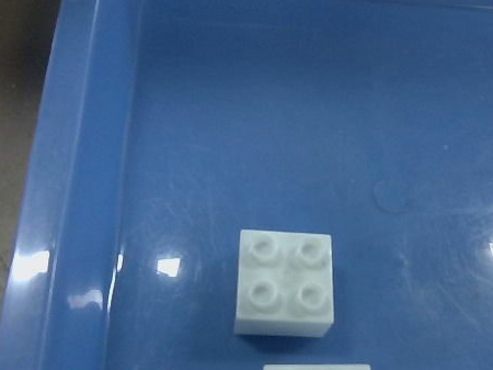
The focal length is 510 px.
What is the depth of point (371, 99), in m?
0.230
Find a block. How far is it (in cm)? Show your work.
Pixel: (285, 268)
Edge pixels: (283, 335), (289, 233)
Span in pixels = sqrt((289 - 283)^2 + (335 - 233)^2) = 102 px
Actual span: about 3.5 cm
Depth = focal length * actual span / span in pixels = 510 * 3.5 / 102 = 17.5 cm
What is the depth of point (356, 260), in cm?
19.6
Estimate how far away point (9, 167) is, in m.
0.197
